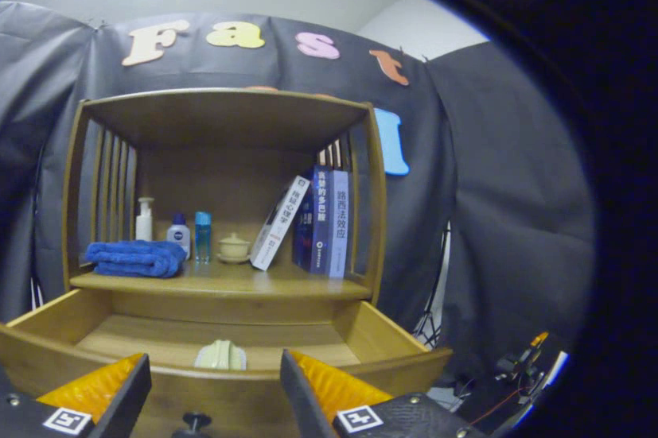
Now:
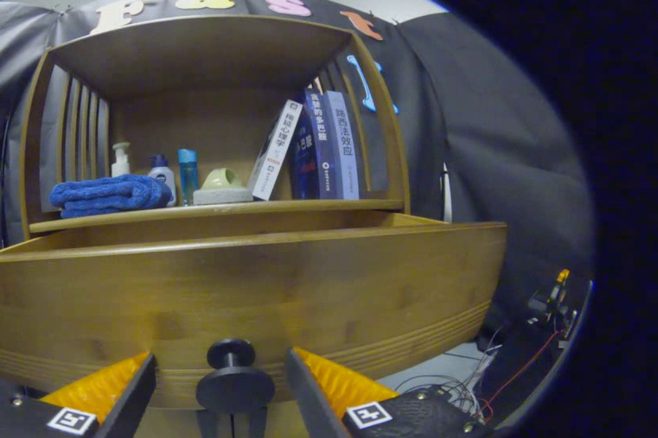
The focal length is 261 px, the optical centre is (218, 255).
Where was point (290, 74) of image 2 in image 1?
[305, 139]
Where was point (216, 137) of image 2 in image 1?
[231, 195]
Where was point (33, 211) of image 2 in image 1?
[73, 263]
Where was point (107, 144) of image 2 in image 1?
[133, 191]
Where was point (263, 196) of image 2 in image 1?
[262, 267]
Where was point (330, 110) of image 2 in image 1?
[333, 191]
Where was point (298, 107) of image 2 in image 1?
[305, 184]
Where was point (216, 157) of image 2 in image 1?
[229, 216]
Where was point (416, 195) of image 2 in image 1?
[412, 254]
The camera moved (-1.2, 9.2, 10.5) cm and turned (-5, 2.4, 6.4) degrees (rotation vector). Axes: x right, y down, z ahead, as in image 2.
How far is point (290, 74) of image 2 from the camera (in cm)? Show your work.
In image 1: (305, 139)
Lens distortion: too large to triangulate
Depth by eye ≈ 46.3 cm
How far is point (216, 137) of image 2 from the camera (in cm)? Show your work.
In image 1: (231, 195)
Lens distortion: too large to triangulate
Depth by eye ≈ 60.5 cm
